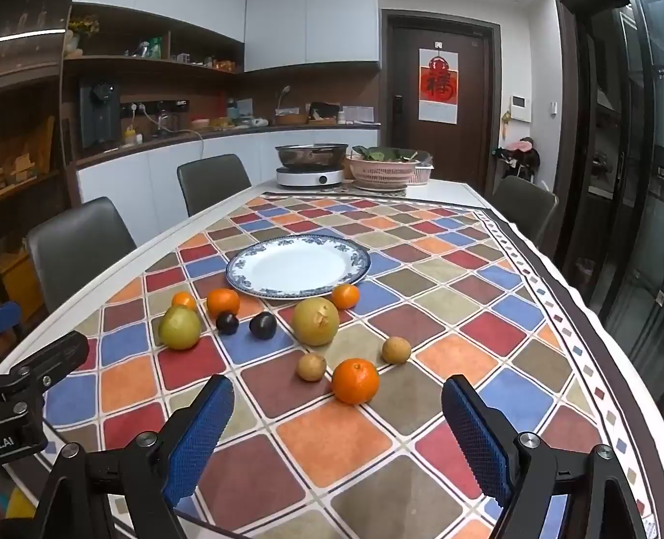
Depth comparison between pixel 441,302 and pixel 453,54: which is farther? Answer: Pixel 453,54, by depth.
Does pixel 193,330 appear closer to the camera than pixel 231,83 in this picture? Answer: yes
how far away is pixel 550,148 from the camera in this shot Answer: Roughly 5.2 feet.
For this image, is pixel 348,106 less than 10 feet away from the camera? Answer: yes
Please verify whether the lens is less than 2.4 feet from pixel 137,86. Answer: no
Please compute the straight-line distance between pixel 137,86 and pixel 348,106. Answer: Estimated: 5.1 feet.
